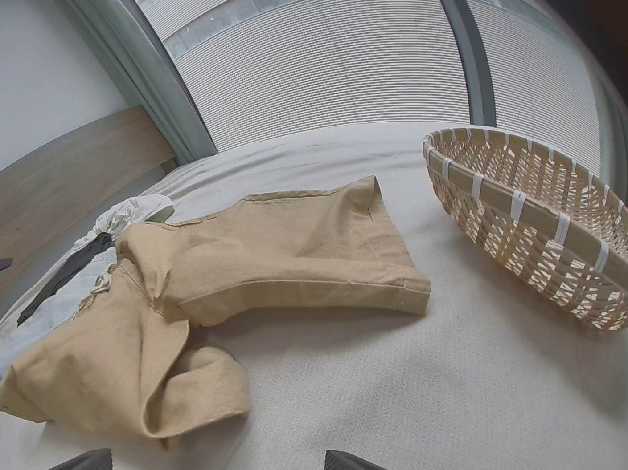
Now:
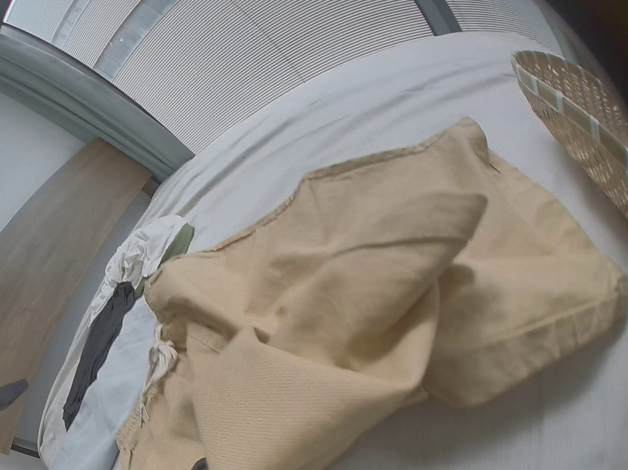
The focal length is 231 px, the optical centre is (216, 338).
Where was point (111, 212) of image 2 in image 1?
[125, 174]
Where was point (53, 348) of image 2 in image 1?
[29, 271]
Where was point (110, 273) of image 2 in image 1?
[99, 223]
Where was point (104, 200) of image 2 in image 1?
[123, 162]
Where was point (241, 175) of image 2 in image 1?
[225, 183]
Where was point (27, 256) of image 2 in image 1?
[38, 185]
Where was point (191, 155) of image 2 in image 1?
[214, 151]
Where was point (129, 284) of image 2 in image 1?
[109, 235]
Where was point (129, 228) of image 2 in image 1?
[133, 194]
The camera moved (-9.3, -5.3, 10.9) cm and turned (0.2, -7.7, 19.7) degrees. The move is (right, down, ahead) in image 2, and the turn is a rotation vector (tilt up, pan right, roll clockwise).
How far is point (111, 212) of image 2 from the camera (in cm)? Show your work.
In image 1: (125, 174)
Lens distortion: too large to triangulate
Estimated depth ≈ 96.6 cm
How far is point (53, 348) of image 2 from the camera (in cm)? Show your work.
In image 1: (29, 271)
Lens distortion: too large to triangulate
Estimated depth ≈ 77.2 cm
